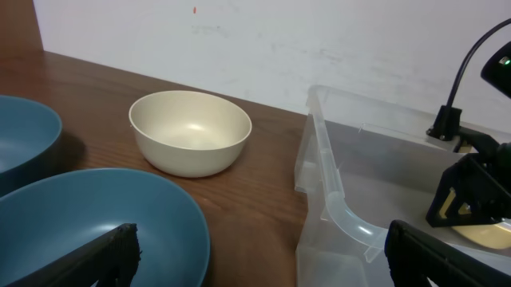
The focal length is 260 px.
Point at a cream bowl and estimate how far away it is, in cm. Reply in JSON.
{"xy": [192, 127], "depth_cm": 43.9}
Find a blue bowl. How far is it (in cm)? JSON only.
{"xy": [62, 210], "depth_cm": 24.1}
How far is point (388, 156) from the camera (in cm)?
42.0
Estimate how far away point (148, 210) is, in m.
0.267
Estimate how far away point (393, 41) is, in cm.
51.1
